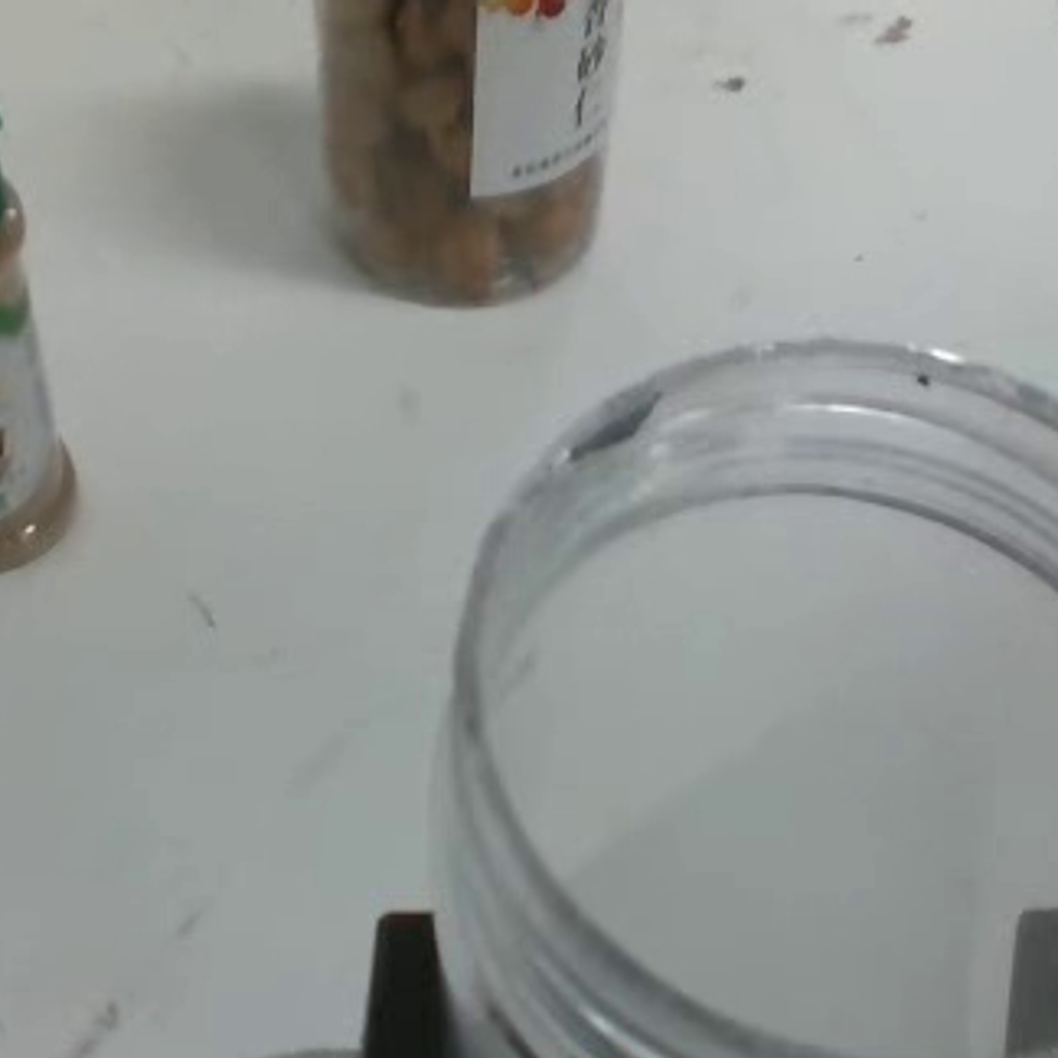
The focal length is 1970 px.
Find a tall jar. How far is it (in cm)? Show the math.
Pixel: (462, 106)
Edges: (328, 151), (602, 151)
Span in the image = 602 − 328 = 274 px
Real span ≈ 5.8 cm
Distance = focal length × real span ÷ span in the image = 1970 × 5.8 ÷ 274 = 41.7 cm
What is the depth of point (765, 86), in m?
0.48
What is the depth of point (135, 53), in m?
0.48
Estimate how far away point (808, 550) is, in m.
0.18
